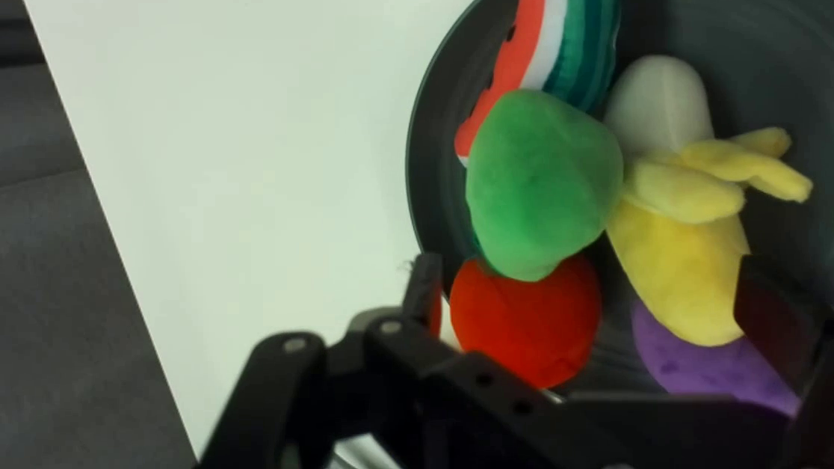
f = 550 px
Operator: Of the pear and the purple toy near column 711, row 365, which lies nearer to the camera?
Robot: The pear.
Operator: how wide is the pear, more than 0.03 metres? True or false?
Robot: True.
Operator: Looking at this photo, what's the depth of the banana?
Robot: 0.215 metres.
